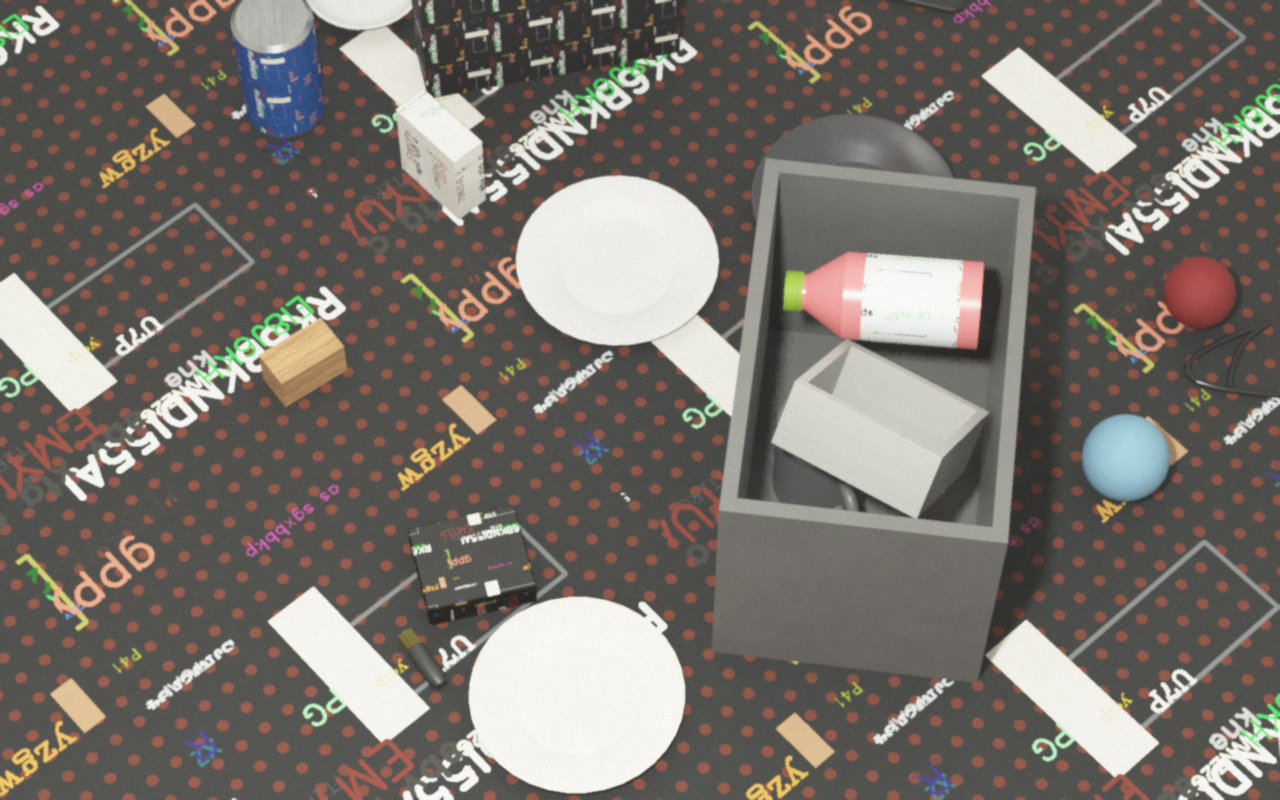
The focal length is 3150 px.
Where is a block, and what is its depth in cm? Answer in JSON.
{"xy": [303, 362], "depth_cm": 245.4}
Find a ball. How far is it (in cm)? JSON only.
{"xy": [1125, 457], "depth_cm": 238.1}
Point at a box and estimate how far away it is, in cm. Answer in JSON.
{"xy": [472, 565], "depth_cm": 237.0}
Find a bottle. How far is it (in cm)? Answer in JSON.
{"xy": [892, 299], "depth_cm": 228.3}
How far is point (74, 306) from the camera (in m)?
2.522
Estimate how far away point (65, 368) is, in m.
2.492
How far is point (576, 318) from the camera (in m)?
2.504
